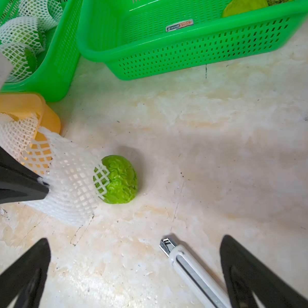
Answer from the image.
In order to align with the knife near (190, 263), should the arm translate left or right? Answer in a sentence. To reach the knife near (190, 263), the hand has to go right.
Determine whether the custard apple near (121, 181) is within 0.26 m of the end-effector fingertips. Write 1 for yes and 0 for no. 1
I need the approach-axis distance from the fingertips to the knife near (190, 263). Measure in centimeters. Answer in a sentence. The forward offset of the knife near (190, 263) from the gripper's fingertips along the tool axis is 7.3 cm.
